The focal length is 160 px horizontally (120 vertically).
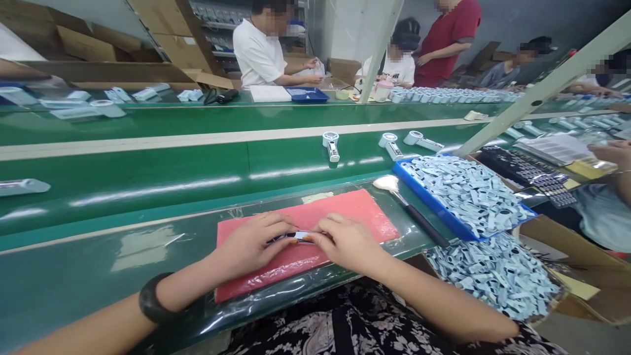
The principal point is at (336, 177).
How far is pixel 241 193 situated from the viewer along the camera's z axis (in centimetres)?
39.3

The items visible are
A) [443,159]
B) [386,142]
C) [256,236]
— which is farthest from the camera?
[386,142]

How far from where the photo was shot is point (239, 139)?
549 mm

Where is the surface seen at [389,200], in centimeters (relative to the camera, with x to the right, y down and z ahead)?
(14.8, 8.5, 43.3)

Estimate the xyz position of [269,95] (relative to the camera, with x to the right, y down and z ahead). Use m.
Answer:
(-0.360, -0.586, 0.839)

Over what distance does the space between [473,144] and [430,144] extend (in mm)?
147

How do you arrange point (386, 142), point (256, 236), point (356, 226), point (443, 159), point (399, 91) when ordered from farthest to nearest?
point (399, 91), point (386, 142), point (443, 159), point (356, 226), point (256, 236)

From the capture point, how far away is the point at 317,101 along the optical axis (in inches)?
36.13

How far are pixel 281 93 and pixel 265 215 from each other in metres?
0.928

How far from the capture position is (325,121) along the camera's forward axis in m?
1.271

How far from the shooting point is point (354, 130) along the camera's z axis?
2.155 feet

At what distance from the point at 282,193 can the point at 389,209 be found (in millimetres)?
284

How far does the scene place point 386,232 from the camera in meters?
0.352

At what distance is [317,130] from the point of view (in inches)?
25.84

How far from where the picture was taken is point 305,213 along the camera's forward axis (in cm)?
35.4

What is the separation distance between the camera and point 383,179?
44.2cm

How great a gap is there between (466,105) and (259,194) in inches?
70.20

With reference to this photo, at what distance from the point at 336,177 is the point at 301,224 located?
0.695ft

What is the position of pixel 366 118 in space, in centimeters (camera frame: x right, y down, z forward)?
(22.7, -59.6, 119.1)

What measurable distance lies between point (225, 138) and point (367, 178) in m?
0.518

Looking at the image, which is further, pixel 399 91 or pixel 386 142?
pixel 399 91

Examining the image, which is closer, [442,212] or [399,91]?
[442,212]

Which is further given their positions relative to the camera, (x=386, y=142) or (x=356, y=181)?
(x=386, y=142)
